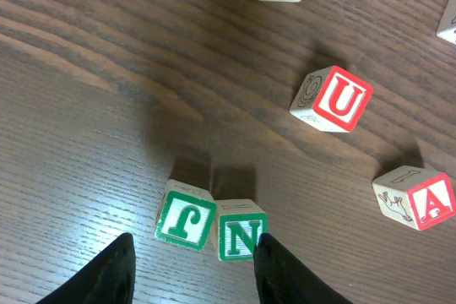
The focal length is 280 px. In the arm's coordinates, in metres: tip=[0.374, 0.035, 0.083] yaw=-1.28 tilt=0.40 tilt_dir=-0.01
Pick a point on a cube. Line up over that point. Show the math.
Cube: pixel (186, 214)
Going straight down, the gripper lands at: (177, 203)
Offset right in the image ~ 0.005 m
Offset up in the image ~ -0.006 m
Image right, in the arm's axes = (cos(yaw), sin(yaw)) = (cos(-1.28), sin(-1.28)) = (0.287, -0.958)
Image up, in the arm's axes = (-sin(yaw), cos(yaw)) = (0.958, 0.287)
Move = offset right * image right + offset up * image up = 0.005 * (0.287, -0.958) + (-0.006) * (0.958, 0.287) = (-0.004, -0.007) m
Goal = tip + move = (0.374, 0.035) + (-0.004, -0.007) = (0.370, 0.028) m
Length of the move = sqrt((-0.004)**2 + (-0.007)**2) = 0.008 m
Lined up to begin with (within 0.02 m)? 0.008 < 0.02, so yes
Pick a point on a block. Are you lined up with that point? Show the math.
Block: pixel (334, 95)
Going straight down, the gripper lands at: (177, 203)
Offset right in the image ~ 0.092 m
Offset up in the image ~ 0.062 m
Image right, in the arm's axes = (cos(yaw), sin(yaw)) = (cos(-1.28), sin(-1.28)) = (0.287, -0.958)
Image up, in the arm's axes = (-sin(yaw), cos(yaw)) = (0.958, 0.287)
Move = offset right * image right + offset up * image up = 0.092 * (0.287, -0.958) + 0.062 * (0.958, 0.287) = (0.086, -0.070) m
Goal = tip + move = (0.374, 0.035) + (0.086, -0.070) = (0.460, -0.035) m
Length of the move = sqrt(0.086**2 + (-0.070)**2) = 0.111 m
Lined up (within 0.02 m)? 0.111 >= 0.02, so no
